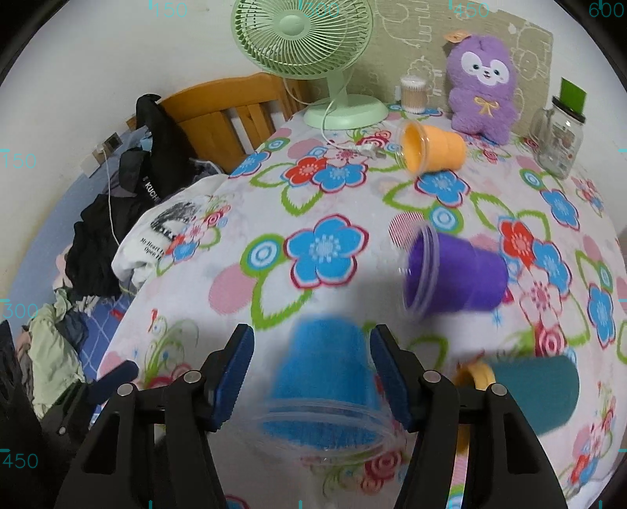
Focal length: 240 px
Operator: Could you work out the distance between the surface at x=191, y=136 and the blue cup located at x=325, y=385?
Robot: 94.7 cm
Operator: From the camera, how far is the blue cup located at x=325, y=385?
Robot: 17.5 cm
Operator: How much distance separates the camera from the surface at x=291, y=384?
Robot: 18.0 cm
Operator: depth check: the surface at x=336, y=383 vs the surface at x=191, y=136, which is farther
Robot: the surface at x=191, y=136
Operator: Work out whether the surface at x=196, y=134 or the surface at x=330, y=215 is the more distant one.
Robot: the surface at x=196, y=134
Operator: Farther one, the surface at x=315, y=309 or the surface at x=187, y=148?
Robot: the surface at x=187, y=148
